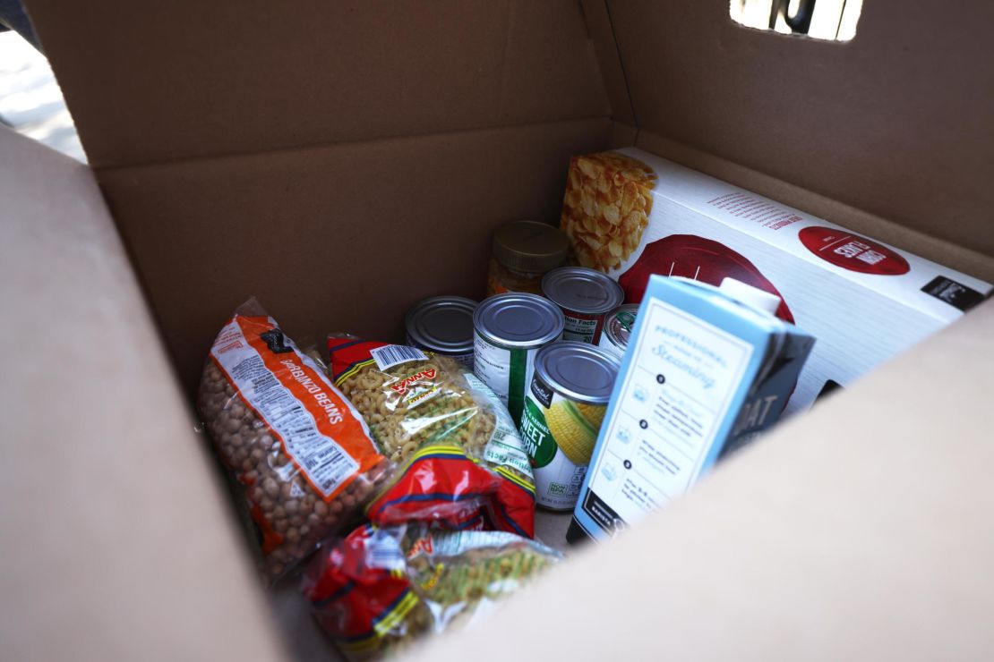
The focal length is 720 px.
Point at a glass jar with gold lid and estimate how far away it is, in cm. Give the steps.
Position in the image: (524, 256)
Opposite edges: (487, 286), (558, 228)
Size in the image = √((558 - 487)² + (286 - 228)²) = 92 px
Actual size ≈ 8.0 cm
Depth = focal length × actual size / size in the image = 720 × 8.0 / 92 = 62.6 cm
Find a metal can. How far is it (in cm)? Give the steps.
Position in the image: (566, 418)
Opposite edges: (548, 507), (579, 343)
Size in the image = √((579 - 548)² + (507 - 343)²) = 167 px
Actual size ≈ 12.3 cm
Depth = focal length × actual size / size in the image = 720 × 12.3 / 167 = 53.0 cm
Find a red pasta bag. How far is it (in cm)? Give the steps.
Position in the image: (435, 437)
Opposite edges: (344, 336), (529, 537)
Size in the image = √((529 - 344)² + (537 - 336)²) = 273 px
Actual size ≈ 19.8 cm
Depth = focal length × actual size / size in the image = 720 × 19.8 / 273 = 52.2 cm
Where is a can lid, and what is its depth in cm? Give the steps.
Position in the image: (518, 319)
Opposite edges: (473, 318), (565, 322)
Size in the image = √((565 - 473)² + (322 - 318)²) = 92 px
Actual size ≈ 7.4 cm
Depth = focal length × actual size / size in the image = 720 × 7.4 / 92 = 57.9 cm
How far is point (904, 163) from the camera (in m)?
0.475
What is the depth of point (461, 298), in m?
0.673
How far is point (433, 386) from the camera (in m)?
0.545
